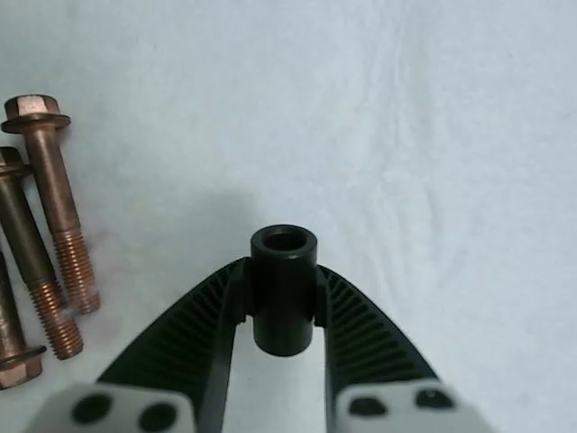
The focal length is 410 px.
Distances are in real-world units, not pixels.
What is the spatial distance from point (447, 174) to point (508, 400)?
3.34 inches

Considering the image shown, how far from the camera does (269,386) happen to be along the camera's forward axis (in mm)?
151

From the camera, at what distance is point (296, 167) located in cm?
14.9

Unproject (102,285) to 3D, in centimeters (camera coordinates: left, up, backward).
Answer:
(7.1, -2.5, -14.9)

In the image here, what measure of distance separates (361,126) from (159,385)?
107 mm

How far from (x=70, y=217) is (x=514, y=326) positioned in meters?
0.161

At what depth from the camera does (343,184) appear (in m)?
0.149

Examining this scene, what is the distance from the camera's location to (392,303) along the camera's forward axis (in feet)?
0.488

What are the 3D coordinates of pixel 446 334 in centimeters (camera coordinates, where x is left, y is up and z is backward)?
(-5.4, -4.3, -14.8)

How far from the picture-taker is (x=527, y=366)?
14.7 centimetres

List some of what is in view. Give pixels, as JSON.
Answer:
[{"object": "upright sleeve", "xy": [282, 244]}]

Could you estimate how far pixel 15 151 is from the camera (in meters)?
0.138

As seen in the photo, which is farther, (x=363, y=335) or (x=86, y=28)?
(x=86, y=28)

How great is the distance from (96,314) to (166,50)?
0.099 metres

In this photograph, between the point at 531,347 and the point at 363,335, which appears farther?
the point at 531,347

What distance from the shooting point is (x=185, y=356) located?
89mm

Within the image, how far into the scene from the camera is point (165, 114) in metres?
0.149
